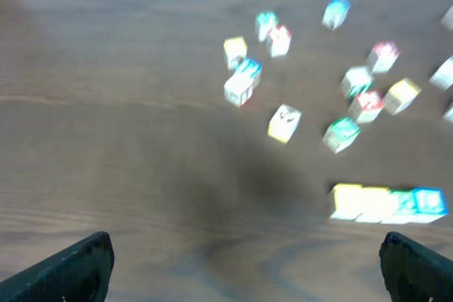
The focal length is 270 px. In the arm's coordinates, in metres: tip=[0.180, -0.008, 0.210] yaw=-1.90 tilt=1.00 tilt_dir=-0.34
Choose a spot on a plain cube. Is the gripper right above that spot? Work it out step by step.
Plain cube: pixel (341, 134)
Spot straight below the gripper: (235, 294)
Gap right in the picture: about 0.130 m
Gap up in the picture: about 0.182 m
Picture right, in the arm's axes = (cos(yaw), sin(yaw)) = (cos(-1.90), sin(-1.90)) = (-0.323, -0.946)
Picture up, in the arm's axes = (-sin(yaw), cos(yaw)) = (0.946, -0.323)
Move = gap right * picture right + gap up * picture up = 0.130 * (-0.323, -0.946) + 0.182 * (0.946, -0.323) = (0.130, -0.182) m
New position = tip + move = (0.180, -0.008) + (0.130, -0.182) = (0.310, -0.190) m
Distance to move = sqrt(0.130^2 + (-0.182)^2) = 0.224 m
Lined up (within 0.02 m)? 0.224 >= 0.02, so no
